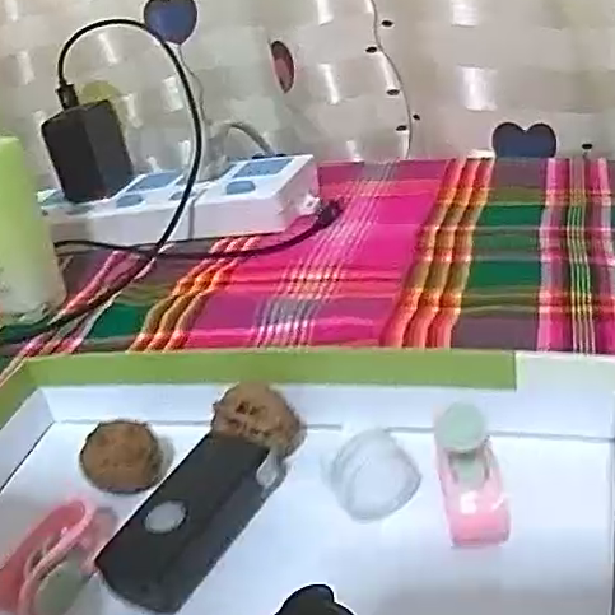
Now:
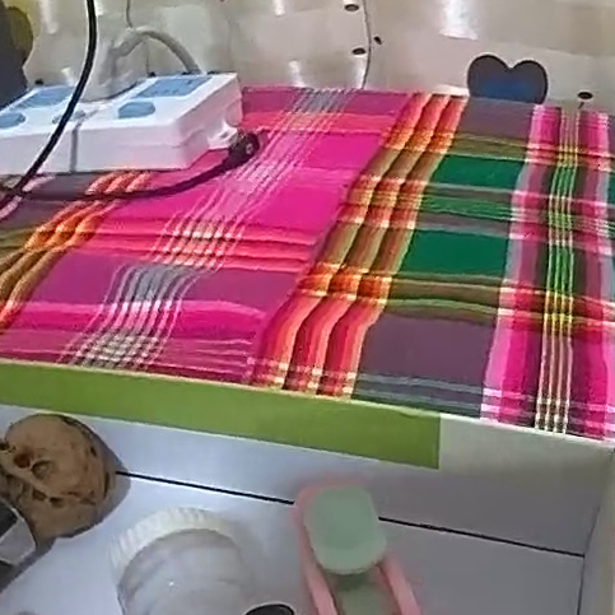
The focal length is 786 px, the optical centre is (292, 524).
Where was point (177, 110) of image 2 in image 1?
[274, 185]
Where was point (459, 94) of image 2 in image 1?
[487, 156]
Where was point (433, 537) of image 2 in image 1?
[516, 441]
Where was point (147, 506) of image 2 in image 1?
[325, 440]
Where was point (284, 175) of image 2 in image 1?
[365, 230]
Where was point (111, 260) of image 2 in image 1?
[250, 298]
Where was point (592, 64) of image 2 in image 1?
[590, 119]
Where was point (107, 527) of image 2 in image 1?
[299, 457]
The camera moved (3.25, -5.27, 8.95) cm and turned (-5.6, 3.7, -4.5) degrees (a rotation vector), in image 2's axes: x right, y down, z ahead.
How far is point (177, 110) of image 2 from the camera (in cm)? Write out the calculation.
Match in image 1: (274, 185)
Lens distortion: too large to triangulate
Estimated depth: about 32.8 cm
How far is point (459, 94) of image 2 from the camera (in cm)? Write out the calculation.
Match in image 1: (487, 156)
Lens distortion: too large to triangulate
Estimated depth: about 38.0 cm
